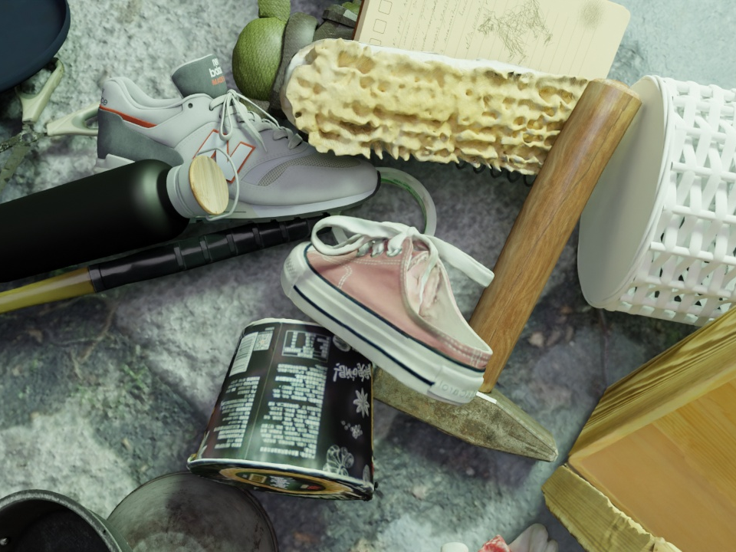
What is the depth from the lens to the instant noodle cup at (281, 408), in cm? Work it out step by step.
Edge pixels: (187, 463), (374, 465)
Real span across the view: about 14.0 cm
Span in the image = sqrt((374 - 187)^2 + (465 - 463)^2) = 187 px
Focal length: about 700 px
Distance from the camera = focal length * real span / span in the image = 700 * 14.0 / 187 = 52.4 cm
